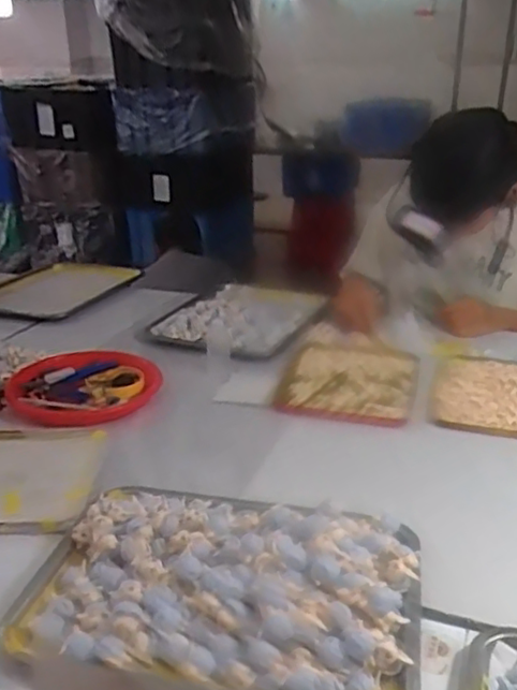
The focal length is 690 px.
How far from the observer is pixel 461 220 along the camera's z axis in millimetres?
1209

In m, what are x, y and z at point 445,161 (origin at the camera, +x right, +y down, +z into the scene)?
(0.313, -0.305, 1.166)

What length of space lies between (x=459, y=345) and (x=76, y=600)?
0.84 m

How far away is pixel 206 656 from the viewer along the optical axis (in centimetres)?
54.0

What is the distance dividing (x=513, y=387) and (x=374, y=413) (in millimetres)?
224

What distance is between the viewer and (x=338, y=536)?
0.63 m

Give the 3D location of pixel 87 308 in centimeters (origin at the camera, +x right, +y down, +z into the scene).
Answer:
(-32.8, -6.9, 133.4)

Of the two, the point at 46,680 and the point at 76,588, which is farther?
the point at 76,588

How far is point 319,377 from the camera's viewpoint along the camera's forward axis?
1.09 metres

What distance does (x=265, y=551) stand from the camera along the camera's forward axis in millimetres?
613

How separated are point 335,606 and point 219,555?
0.14 meters

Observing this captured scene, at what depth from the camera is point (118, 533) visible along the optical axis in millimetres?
662

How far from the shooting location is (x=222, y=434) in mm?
937

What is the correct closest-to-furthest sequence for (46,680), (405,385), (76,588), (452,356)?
(46,680)
(76,588)
(405,385)
(452,356)

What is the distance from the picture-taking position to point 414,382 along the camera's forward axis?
3.500 ft

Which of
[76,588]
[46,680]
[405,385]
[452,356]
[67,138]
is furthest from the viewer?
[67,138]

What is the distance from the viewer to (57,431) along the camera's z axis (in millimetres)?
920

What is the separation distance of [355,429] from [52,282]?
0.76 meters

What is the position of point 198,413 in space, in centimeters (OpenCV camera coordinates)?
(-8.5, 9.8, 97.6)

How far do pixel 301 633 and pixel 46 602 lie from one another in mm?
229

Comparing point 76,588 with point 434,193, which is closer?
point 76,588

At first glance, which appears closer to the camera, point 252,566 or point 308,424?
point 252,566

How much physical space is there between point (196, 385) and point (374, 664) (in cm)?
58.0
